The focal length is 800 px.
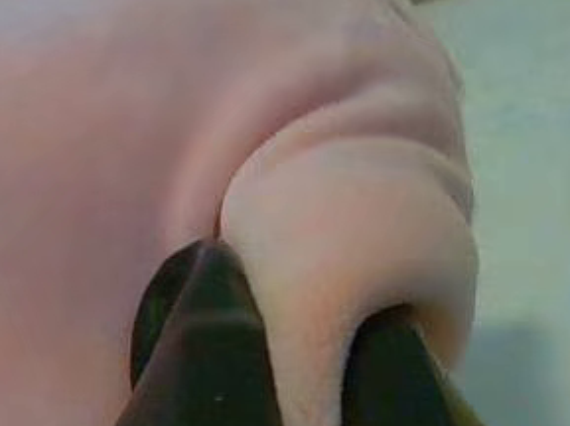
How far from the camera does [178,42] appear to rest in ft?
0.39

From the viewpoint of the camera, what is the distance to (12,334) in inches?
3.76

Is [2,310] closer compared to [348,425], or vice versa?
[348,425]

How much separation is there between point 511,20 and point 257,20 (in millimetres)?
862

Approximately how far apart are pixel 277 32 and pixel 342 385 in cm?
6.8

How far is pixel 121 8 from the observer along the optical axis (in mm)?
120

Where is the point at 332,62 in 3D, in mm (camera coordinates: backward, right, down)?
(-119, 7, -22)

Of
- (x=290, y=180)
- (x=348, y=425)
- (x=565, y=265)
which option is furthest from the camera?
(x=565, y=265)

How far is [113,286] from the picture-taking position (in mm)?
104

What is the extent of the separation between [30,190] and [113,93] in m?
0.02

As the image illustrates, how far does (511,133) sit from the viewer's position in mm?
668

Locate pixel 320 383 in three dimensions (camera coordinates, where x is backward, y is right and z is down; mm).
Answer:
(-67, 3, 14)

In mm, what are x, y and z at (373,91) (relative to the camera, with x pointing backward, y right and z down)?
(-115, 12, -17)

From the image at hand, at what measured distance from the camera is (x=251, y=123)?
116 mm

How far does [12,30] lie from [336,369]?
3.08 inches

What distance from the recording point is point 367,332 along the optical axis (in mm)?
73

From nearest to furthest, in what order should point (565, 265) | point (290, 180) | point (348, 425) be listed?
point (348, 425)
point (290, 180)
point (565, 265)

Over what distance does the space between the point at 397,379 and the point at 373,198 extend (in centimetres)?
2.5

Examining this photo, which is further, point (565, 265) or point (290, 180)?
point (565, 265)

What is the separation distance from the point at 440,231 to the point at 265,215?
0.02 metres

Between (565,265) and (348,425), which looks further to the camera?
(565,265)

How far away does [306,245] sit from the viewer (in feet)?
0.26

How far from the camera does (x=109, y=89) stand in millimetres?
114
